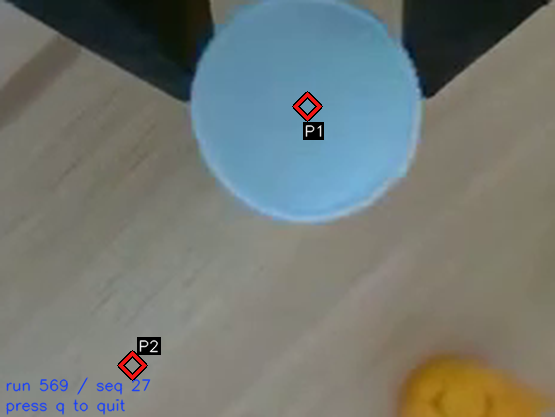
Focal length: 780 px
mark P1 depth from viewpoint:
0.091 m
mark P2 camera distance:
0.146 m
